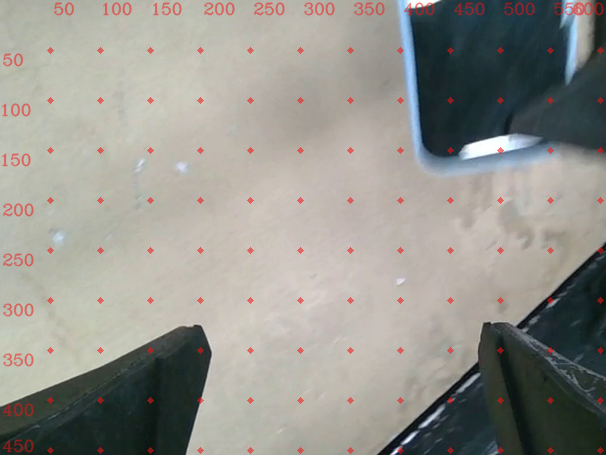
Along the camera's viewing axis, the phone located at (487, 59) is 22.7 cm out.
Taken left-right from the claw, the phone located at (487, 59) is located 6.1 cm right.
